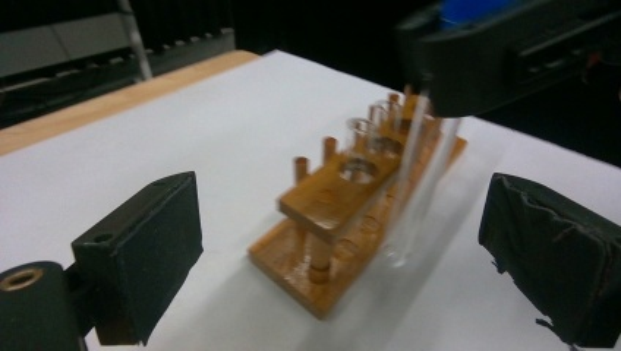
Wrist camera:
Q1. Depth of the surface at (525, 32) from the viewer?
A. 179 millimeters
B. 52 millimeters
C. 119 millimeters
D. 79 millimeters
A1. D. 79 millimeters

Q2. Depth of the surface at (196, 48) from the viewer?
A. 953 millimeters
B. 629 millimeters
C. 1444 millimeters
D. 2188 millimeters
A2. D. 2188 millimeters

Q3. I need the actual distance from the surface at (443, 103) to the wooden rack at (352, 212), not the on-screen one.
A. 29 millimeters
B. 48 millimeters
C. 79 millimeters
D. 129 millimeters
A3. C. 79 millimeters

